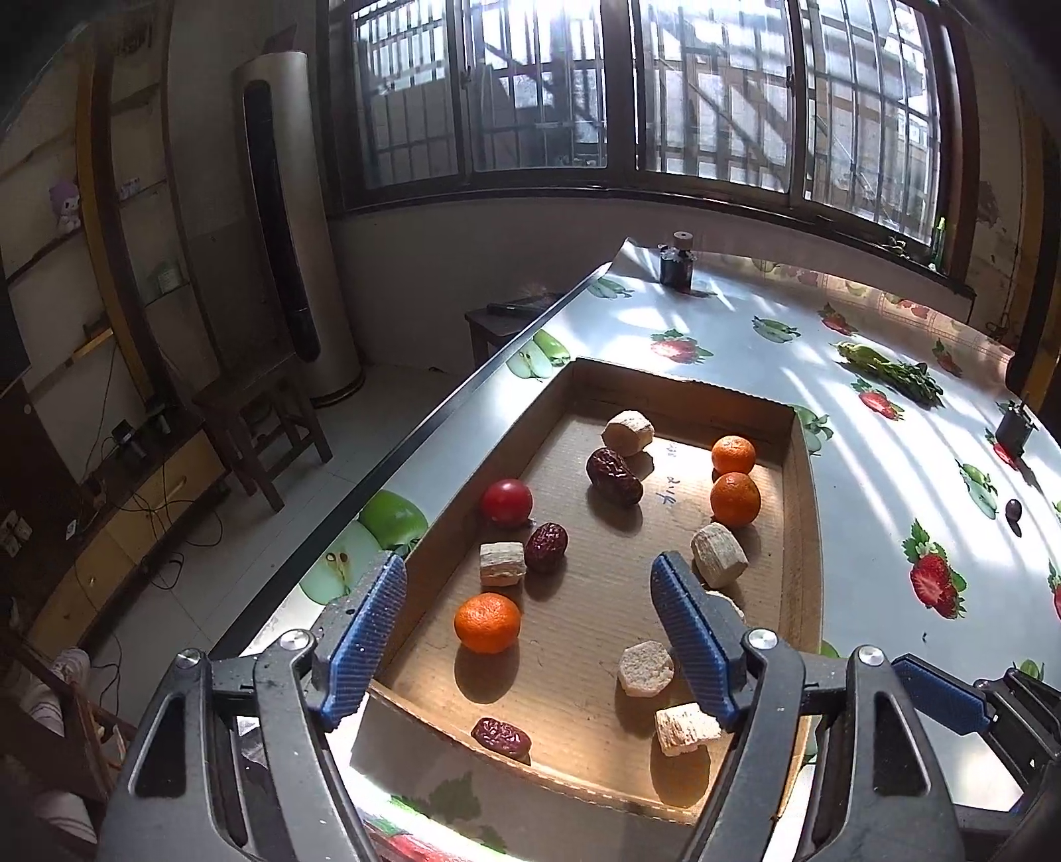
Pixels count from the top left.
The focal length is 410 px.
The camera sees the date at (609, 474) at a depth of 25.4 centimetres.
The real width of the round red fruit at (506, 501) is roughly 3.0 centimetres.
